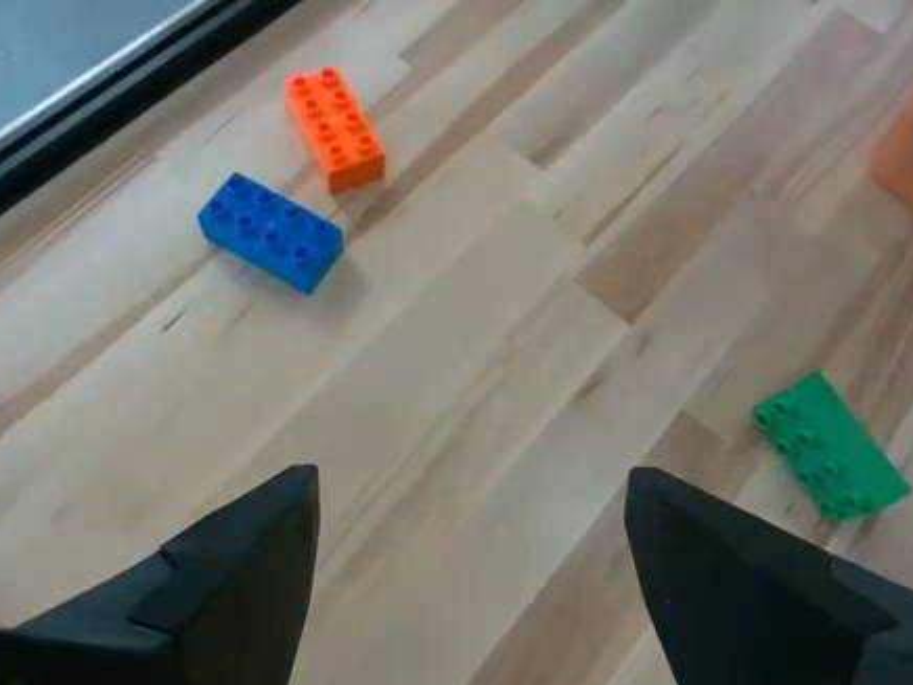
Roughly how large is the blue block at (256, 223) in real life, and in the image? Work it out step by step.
Actual size ≈ 6.6 cm
Endpoints: (211, 199), (331, 265)
Size in pixels = sqrt((331 - 211)^2 + (265 - 199)^2) = 137 px
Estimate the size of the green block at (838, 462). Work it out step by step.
Actual size ≈ 6.3 cm
Endpoints: (785, 388), (874, 512)
Size in pixels = sqrt((874 - 785)^2 + (512 - 388)^2) = 153 px
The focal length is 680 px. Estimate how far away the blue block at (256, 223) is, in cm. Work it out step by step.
Depth = focal length * actual size / size in pixels = 680 * 6.6 / 137 = 32.8 cm
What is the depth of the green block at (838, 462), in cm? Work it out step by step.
Depth = focal length * actual size / size in pixels = 680 * 6.3 / 153 = 28.0 cm
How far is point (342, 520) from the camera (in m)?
0.297
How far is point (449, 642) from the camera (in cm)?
28.2
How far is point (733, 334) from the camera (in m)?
0.343
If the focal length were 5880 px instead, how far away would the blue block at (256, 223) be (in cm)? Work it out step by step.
Depth = focal length * actual size / size in pixels = 5880 * 6.6 / 137 = 283.3 cm
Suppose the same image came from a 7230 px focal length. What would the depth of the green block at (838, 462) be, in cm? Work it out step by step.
Depth = focal length * actual size / size in pixels = 7230 * 6.3 / 153 = 297.7 cm
